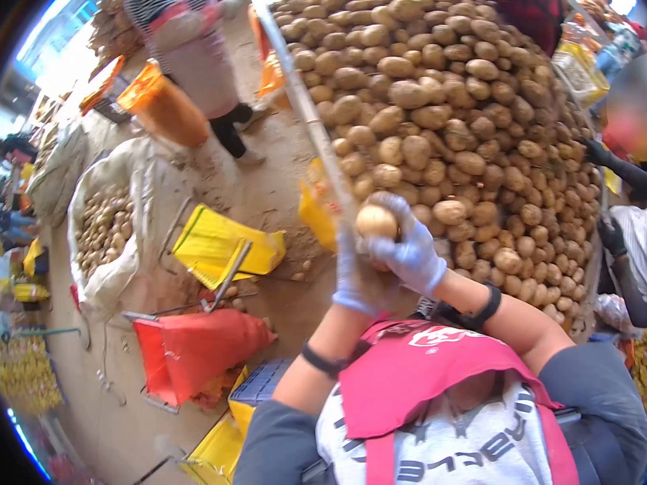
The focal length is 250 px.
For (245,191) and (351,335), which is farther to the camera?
(245,191)

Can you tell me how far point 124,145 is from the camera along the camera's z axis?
107.1cm

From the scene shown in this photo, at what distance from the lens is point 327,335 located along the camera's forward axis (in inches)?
12.12

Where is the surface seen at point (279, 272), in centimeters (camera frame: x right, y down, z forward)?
(-24.8, 16.9, 138.5)

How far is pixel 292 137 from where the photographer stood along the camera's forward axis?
147.3cm

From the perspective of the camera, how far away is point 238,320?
3.710 ft

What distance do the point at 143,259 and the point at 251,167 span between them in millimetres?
843

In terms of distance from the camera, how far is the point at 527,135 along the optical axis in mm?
412

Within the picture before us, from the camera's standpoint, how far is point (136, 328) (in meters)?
0.69

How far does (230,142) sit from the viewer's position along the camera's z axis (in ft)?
4.36

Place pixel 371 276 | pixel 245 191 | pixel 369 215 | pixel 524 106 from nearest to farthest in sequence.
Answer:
1. pixel 369 215
2. pixel 371 276
3. pixel 524 106
4. pixel 245 191

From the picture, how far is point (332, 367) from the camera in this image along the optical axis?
307 millimetres

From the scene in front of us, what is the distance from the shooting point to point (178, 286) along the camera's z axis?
3.810ft

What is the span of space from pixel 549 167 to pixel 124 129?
9.635ft

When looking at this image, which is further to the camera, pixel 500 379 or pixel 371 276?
pixel 371 276

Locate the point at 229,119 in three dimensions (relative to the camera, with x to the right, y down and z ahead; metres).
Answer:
(-0.581, -0.729, 1.285)

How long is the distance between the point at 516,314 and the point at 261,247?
96.3cm

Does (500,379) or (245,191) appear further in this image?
(245,191)

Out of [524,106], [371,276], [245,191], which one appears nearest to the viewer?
[371,276]

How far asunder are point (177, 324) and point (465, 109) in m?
1.08

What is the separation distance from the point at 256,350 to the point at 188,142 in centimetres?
145.6

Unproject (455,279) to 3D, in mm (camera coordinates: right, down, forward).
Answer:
(167, 48, 283)

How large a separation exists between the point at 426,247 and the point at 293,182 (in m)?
1.28
